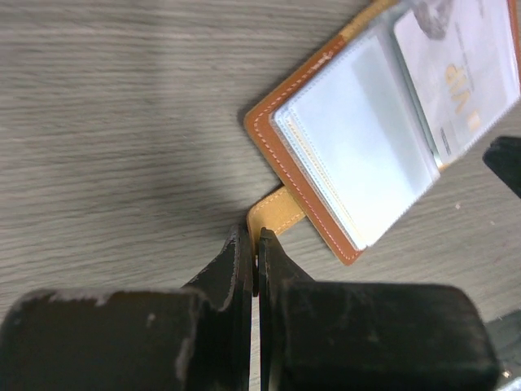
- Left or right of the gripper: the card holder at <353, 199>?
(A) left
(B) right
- (B) right
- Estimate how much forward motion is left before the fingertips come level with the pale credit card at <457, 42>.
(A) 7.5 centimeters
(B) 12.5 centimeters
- (A) 7.5 centimeters
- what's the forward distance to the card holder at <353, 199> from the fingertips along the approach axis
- 2.1 centimeters.
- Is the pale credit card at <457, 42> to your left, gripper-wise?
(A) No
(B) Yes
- (A) No
